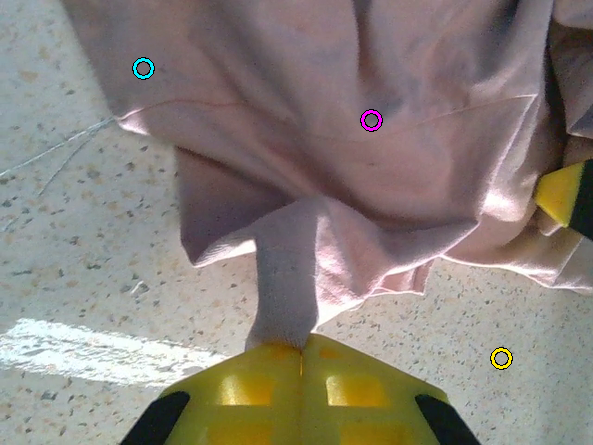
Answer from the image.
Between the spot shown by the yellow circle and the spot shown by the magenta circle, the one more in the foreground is the spot shown by the magenta circle.
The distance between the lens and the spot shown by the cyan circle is 14 cm.
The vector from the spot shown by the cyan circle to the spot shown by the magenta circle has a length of 10 cm.
